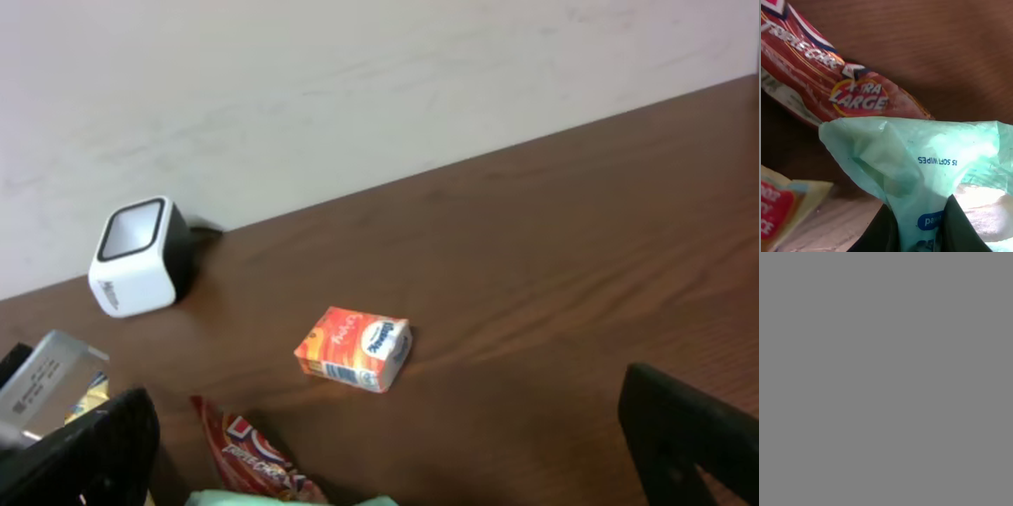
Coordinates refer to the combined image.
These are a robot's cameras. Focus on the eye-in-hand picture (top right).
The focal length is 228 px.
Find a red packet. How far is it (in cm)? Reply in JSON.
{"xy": [822, 70], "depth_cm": 11.7}
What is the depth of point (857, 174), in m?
0.09
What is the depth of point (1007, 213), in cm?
10.5
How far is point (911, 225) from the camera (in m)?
0.07
